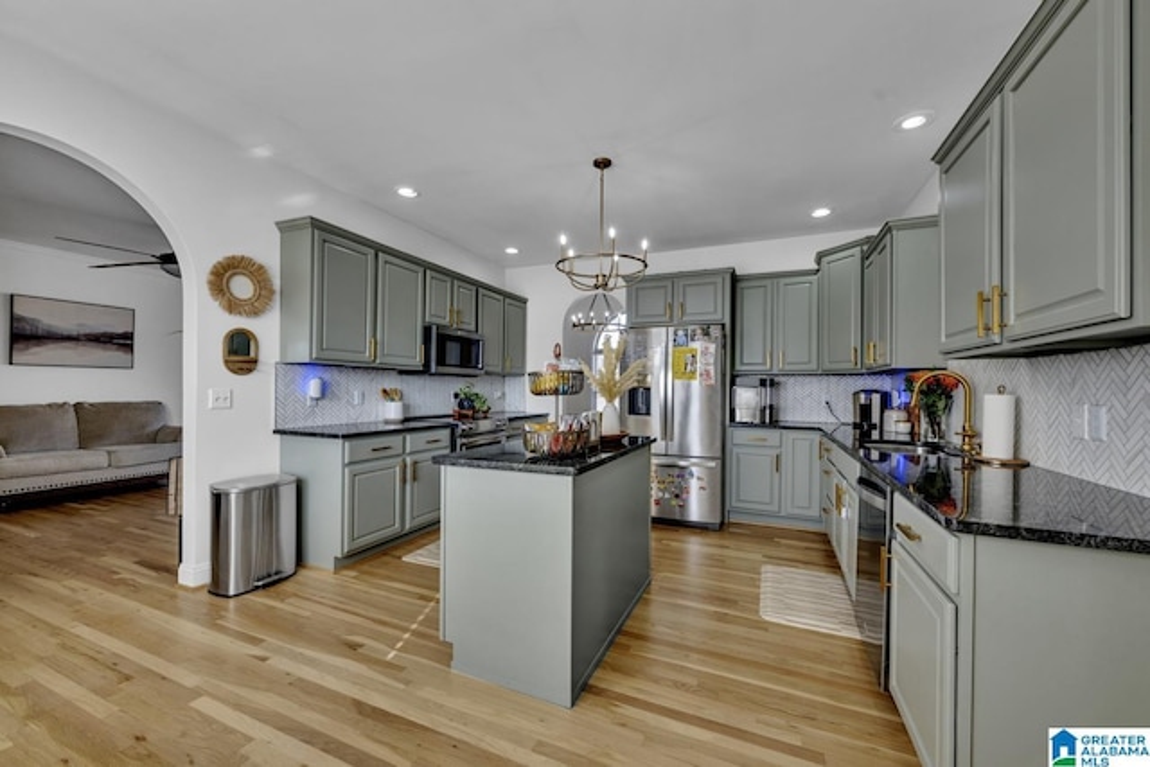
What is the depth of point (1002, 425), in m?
2.146
